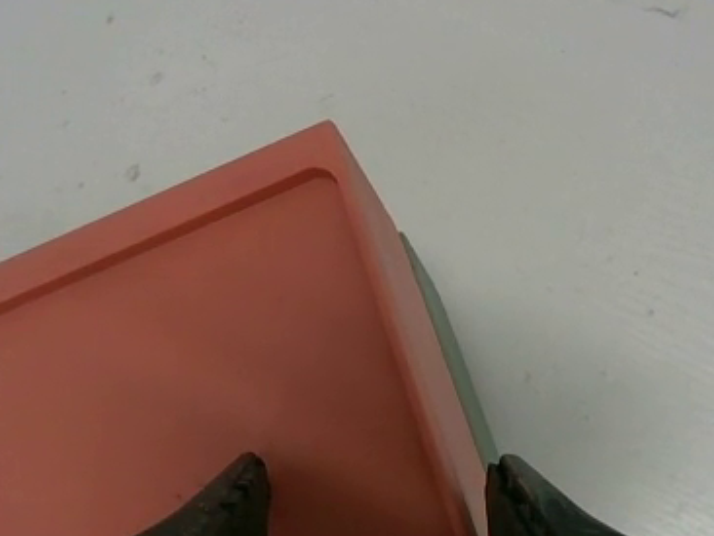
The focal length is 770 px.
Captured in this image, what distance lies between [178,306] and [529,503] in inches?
3.20

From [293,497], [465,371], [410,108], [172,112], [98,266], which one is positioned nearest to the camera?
[293,497]

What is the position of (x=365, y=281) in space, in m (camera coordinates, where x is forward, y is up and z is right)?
(0.148, -0.003, 0.002)

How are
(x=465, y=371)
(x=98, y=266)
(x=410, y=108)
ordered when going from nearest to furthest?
(x=98, y=266)
(x=465, y=371)
(x=410, y=108)

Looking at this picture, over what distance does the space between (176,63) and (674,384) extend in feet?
0.836

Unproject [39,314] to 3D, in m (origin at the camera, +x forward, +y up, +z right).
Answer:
(0.164, -0.010, -0.067)

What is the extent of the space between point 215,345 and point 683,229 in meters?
0.200

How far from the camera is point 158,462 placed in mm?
150

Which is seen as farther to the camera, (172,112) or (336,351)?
(172,112)

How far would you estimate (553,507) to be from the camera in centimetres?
10.7

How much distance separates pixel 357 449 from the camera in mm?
140

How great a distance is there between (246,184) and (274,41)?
211 mm

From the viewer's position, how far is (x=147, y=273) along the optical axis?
0.160 meters

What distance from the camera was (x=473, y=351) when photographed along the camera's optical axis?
0.951ft

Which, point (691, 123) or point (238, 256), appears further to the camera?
point (691, 123)

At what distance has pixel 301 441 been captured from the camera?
0.470ft

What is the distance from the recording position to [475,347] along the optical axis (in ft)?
0.951

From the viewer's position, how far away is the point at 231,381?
0.150 meters

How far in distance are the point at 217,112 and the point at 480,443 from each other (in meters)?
0.185

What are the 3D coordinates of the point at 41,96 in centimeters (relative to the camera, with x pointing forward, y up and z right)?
(37.8, 8.0, -14.9)

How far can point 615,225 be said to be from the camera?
0.289 metres

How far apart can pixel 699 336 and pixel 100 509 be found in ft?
0.698
